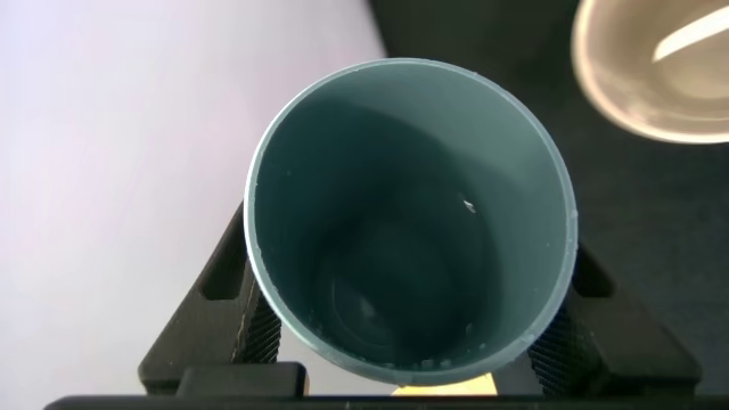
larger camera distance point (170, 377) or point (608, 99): point (608, 99)
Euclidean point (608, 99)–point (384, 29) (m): 0.239
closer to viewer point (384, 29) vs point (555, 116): point (555, 116)
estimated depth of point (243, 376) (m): 0.064
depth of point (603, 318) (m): 0.074
